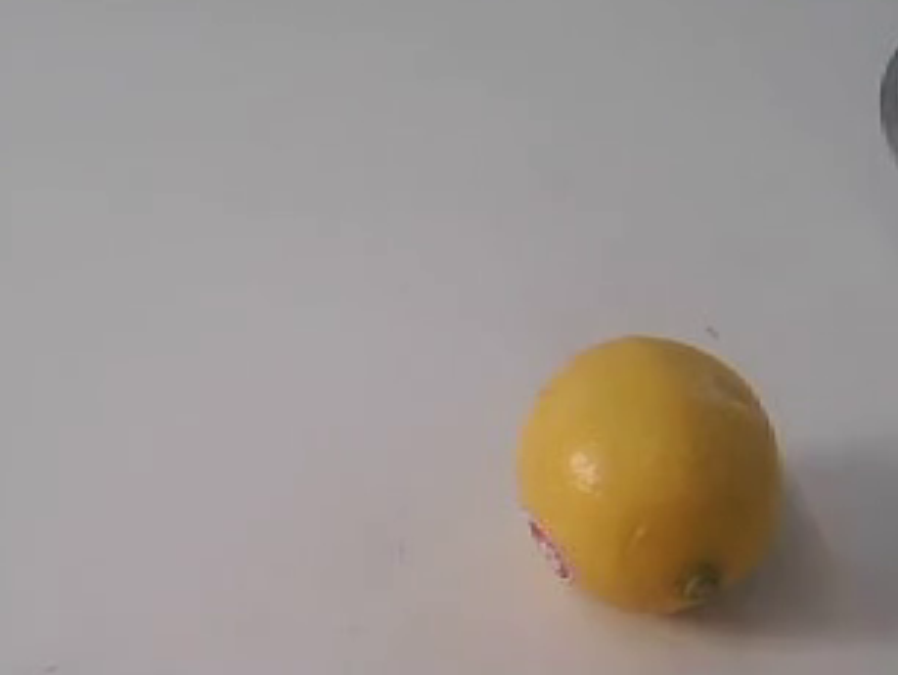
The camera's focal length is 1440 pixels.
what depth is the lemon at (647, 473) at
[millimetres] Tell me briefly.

It's roughly 289 mm from the lens.

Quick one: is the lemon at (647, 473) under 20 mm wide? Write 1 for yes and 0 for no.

0

